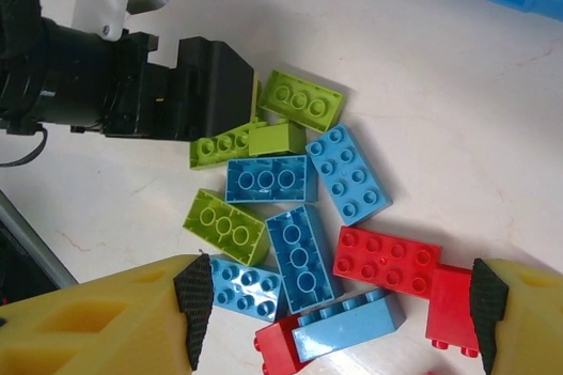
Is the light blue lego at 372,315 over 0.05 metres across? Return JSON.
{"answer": false}
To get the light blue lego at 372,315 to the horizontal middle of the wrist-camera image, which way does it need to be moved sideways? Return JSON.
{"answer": "left"}
